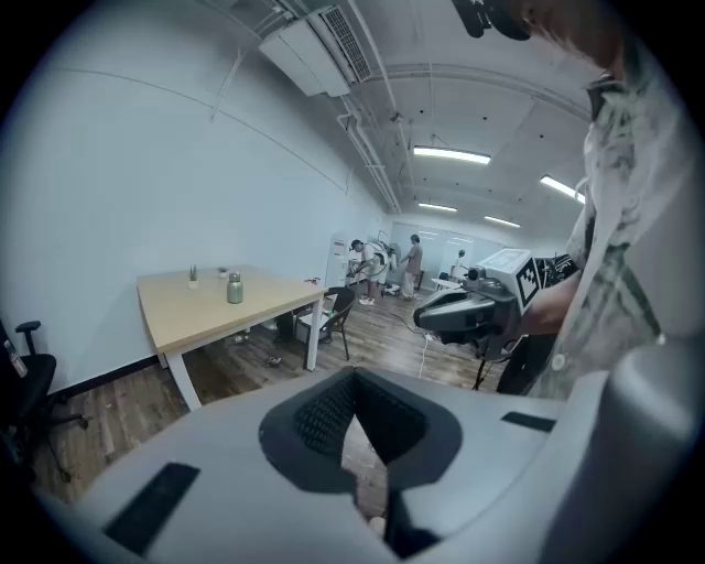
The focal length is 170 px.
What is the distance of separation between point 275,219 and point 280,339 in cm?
136.2

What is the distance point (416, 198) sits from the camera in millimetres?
5395

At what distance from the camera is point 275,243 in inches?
74.22

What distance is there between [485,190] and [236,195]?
241.32 inches

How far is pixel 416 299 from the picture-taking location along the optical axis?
4.414 m

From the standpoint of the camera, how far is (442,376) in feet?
4.837

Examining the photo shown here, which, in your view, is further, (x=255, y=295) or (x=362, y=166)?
(x=362, y=166)

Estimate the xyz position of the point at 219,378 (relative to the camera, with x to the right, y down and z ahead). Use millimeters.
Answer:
(-1005, 724, 966)

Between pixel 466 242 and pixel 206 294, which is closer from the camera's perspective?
pixel 206 294

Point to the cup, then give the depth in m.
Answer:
[234,290], 0.654 m

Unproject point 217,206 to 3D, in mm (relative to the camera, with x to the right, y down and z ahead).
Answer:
(-1162, -671, 1133)

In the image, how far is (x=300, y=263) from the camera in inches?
94.99

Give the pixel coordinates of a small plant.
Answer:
[193,272]

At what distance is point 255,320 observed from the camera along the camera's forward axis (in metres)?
0.638

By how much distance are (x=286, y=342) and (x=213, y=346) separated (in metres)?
0.748

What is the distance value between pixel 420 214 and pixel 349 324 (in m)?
4.977

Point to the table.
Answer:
(182, 314)

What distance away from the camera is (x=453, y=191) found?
14.790ft

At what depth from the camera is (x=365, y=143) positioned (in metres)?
2.159
